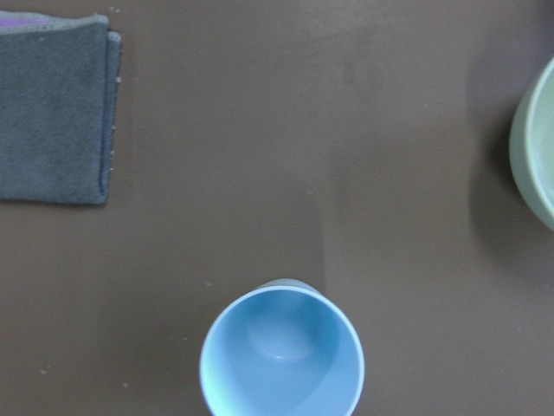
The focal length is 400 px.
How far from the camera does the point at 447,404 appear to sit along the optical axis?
0.264m

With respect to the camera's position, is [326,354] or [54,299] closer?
[326,354]

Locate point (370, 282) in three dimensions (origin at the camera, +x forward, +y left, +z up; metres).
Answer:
(0.267, -0.061, -0.051)

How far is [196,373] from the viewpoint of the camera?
0.271 meters

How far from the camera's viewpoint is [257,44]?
273 millimetres

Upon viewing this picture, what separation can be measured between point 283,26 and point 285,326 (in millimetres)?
203

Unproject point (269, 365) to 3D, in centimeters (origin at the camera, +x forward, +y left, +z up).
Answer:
(26.1, 0.6, -10.3)

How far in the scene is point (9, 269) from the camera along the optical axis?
0.913 feet

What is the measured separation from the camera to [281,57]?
0.892 feet

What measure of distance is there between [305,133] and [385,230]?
0.276 ft

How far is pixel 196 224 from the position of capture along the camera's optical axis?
273 mm

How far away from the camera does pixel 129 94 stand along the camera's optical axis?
0.277 metres

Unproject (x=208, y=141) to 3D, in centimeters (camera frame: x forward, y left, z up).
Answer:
(27.3, 4.8, 4.4)

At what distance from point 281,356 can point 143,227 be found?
5.04 inches

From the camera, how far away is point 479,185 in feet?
0.868

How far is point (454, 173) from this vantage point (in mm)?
265

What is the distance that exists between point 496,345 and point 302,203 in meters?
0.158

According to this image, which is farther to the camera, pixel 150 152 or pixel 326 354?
pixel 150 152

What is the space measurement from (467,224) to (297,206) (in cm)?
11.3

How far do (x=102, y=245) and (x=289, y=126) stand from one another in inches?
5.98
